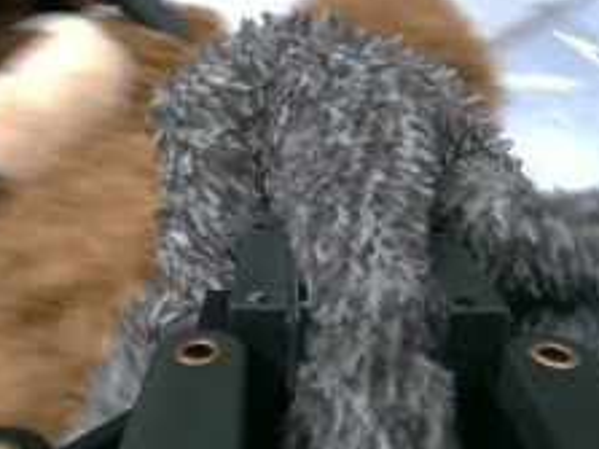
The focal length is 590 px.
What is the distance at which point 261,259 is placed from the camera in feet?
0.28

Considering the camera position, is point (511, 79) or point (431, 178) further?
point (511, 79)

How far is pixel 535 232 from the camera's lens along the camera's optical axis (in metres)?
0.09

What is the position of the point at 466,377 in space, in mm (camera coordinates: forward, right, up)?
(76, 21, -20)

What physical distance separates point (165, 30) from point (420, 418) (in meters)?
0.19

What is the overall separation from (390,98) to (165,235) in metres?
0.05

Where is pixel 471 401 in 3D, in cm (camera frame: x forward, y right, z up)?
(7.7, 2.2, -2.3)

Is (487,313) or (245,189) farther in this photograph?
(245,189)

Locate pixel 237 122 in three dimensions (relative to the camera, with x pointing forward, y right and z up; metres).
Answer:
(0.116, -0.012, 0.020)

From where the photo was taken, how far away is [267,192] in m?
0.11

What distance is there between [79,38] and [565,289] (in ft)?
0.57

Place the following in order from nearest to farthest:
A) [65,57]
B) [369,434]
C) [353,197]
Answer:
[369,434], [353,197], [65,57]

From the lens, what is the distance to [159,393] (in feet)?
0.20

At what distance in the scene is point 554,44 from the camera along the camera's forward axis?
0.33 m

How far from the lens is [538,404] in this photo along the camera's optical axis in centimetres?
6.1

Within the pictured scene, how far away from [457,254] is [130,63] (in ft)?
0.52

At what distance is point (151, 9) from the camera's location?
8.63 inches

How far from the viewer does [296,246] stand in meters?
0.09

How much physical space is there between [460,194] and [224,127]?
0.154ft

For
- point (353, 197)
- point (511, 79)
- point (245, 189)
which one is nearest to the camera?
point (353, 197)

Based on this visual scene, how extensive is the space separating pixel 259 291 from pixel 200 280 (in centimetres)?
2.2

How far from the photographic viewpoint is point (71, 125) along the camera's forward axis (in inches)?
7.51

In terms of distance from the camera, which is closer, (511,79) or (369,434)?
(369,434)
